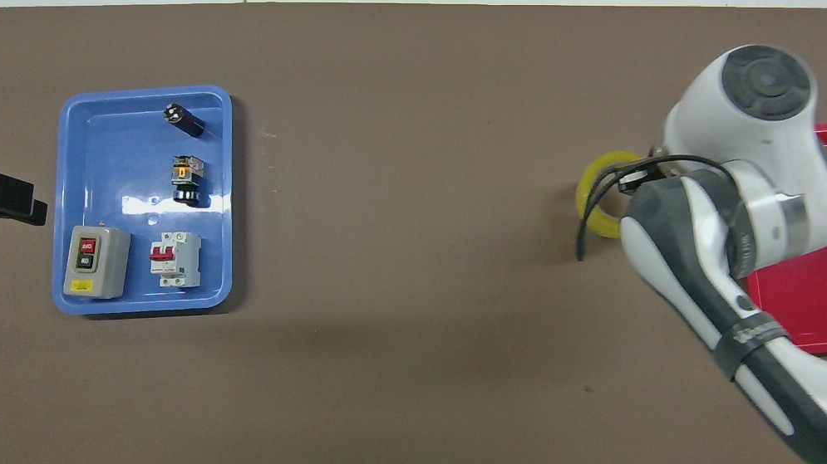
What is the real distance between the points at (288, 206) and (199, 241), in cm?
13.8
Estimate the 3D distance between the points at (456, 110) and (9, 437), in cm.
80.5
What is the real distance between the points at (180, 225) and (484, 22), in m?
0.556
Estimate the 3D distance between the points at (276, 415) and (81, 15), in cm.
70.7
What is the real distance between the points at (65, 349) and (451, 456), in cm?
59.2
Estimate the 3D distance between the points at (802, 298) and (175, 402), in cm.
92.8
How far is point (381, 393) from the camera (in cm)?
83.7
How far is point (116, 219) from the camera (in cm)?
85.6
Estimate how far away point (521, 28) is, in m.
0.890
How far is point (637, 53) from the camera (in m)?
0.887
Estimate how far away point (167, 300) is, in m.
0.823
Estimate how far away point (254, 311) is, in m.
0.843
